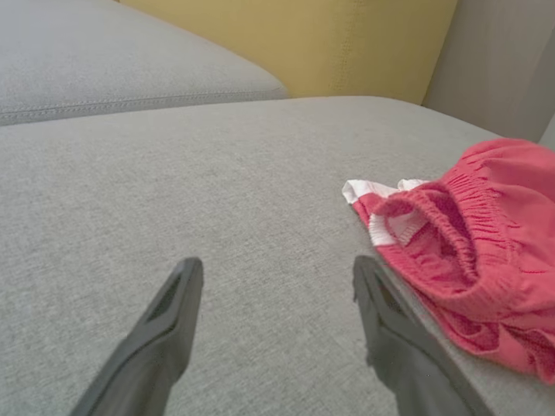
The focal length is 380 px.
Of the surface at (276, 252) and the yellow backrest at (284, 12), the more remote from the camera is the yellow backrest at (284, 12).
